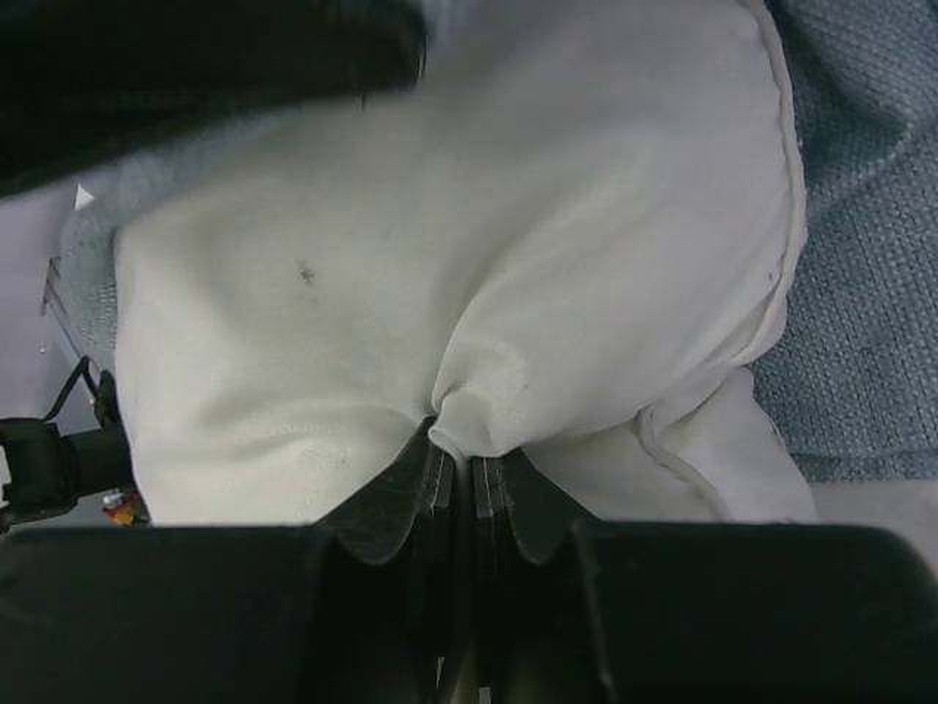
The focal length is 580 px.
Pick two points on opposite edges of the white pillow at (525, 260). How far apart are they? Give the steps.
Real span ≈ 19.3 cm
Edge pixels: (117, 263), (794, 259)
Apparent span = √((794 - 117)² + (263 - 259)²) = 677 px
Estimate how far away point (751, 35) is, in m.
0.13
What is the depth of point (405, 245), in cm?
14.3
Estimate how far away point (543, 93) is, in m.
0.13
